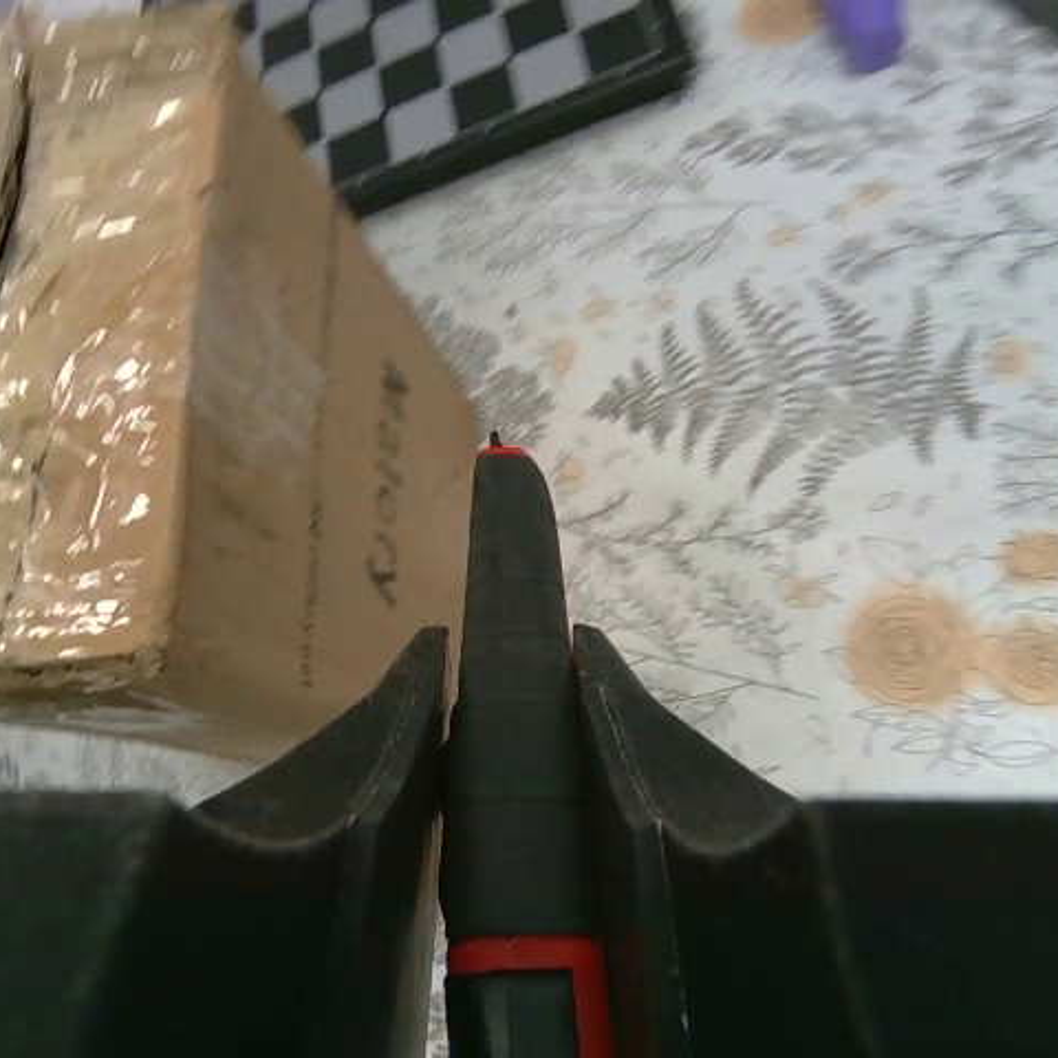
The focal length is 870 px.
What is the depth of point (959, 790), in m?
0.29
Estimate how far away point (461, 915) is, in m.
0.10
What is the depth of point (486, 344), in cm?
41.5
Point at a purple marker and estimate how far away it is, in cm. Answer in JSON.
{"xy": [869, 42], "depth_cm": 37.7}
